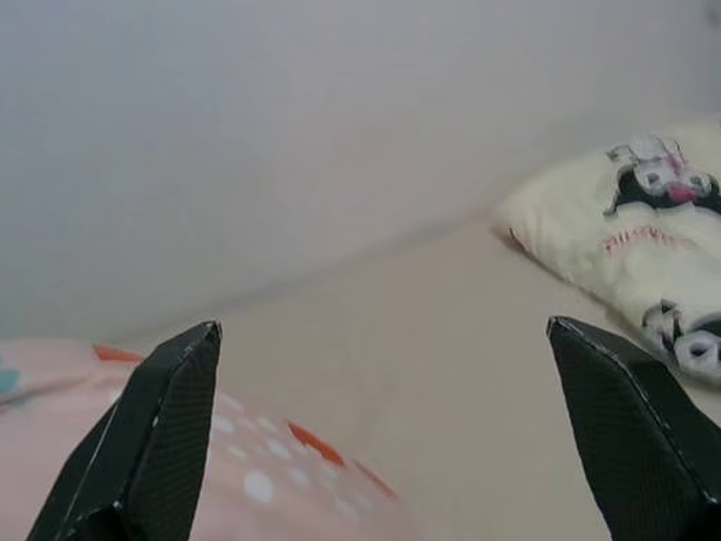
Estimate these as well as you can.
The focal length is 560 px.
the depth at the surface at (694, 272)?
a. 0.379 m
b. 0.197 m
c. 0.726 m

c. 0.726 m

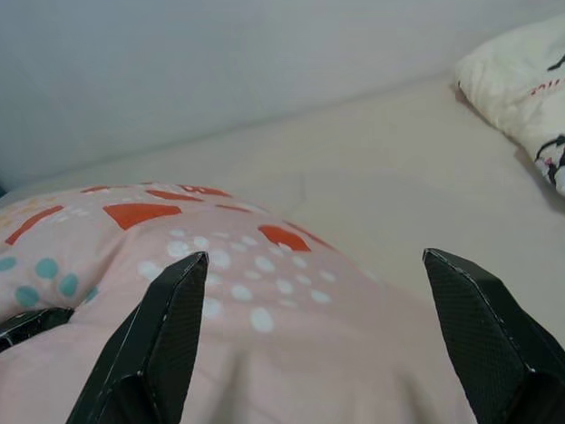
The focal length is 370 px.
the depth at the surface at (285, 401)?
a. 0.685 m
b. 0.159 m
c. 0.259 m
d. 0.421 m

b. 0.159 m

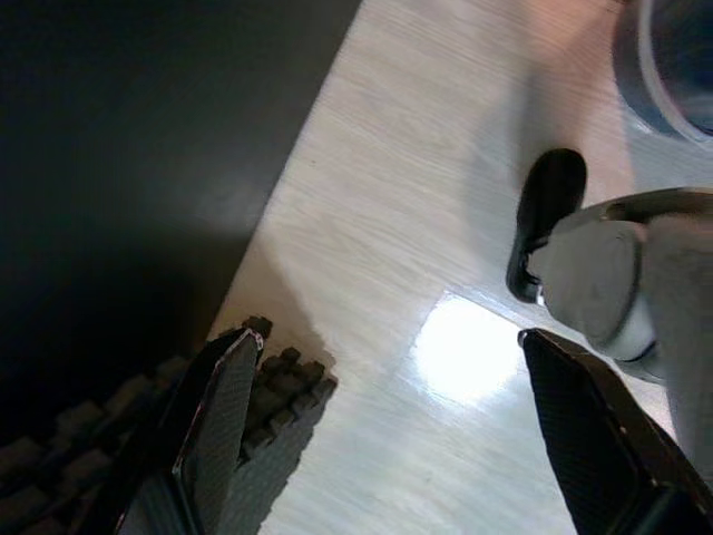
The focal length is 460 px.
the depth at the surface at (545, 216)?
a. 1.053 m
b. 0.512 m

b. 0.512 m

